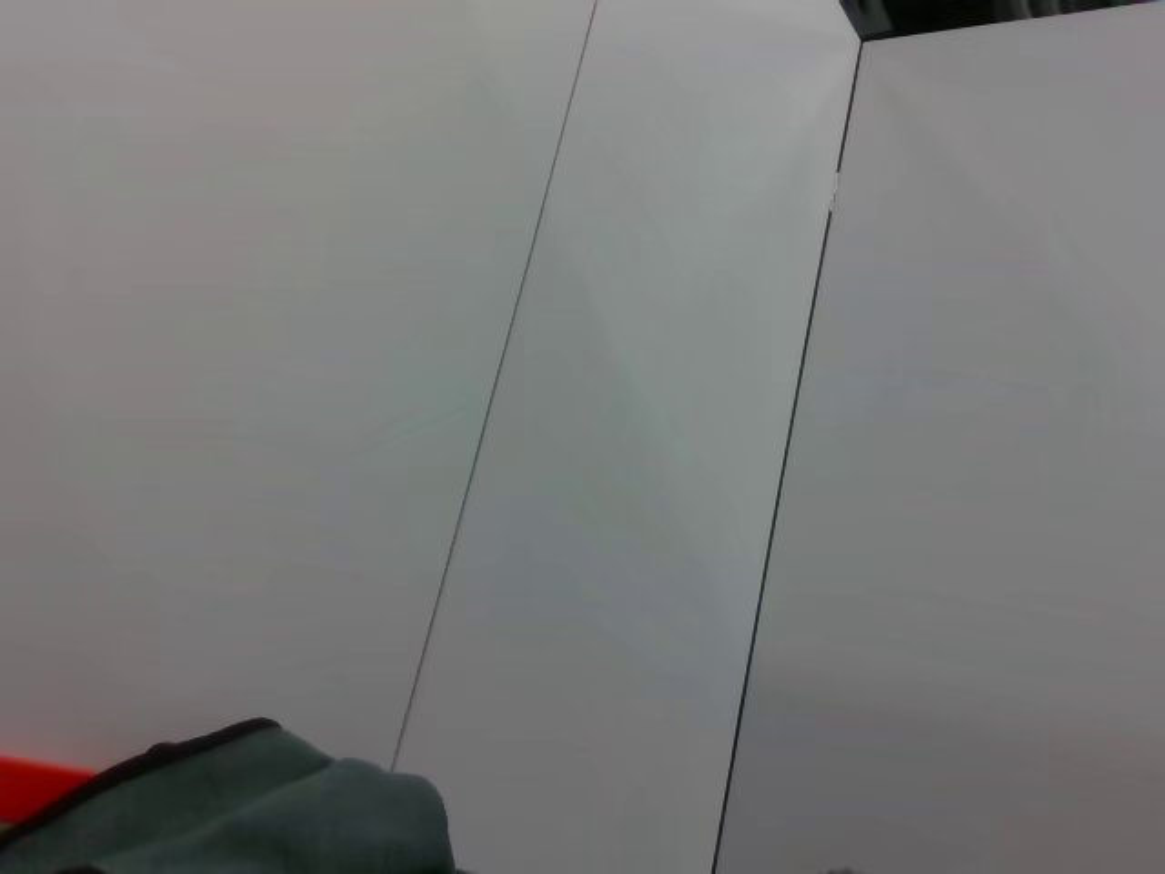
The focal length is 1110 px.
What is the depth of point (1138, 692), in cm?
81.0
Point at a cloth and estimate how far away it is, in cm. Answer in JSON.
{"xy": [330, 818], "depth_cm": 39.2}
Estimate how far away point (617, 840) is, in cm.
79.8
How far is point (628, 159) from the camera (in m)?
0.81
